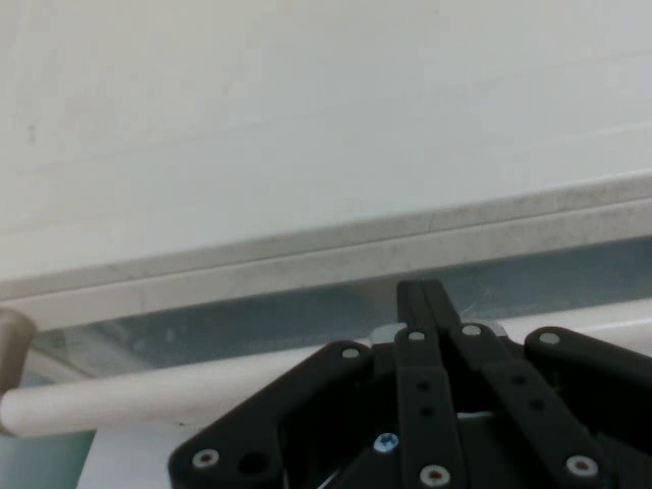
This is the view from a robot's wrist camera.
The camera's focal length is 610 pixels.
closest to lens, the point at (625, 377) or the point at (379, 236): The point at (625, 377)
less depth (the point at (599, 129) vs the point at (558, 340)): The point at (558, 340)
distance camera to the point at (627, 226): 0.241 meters
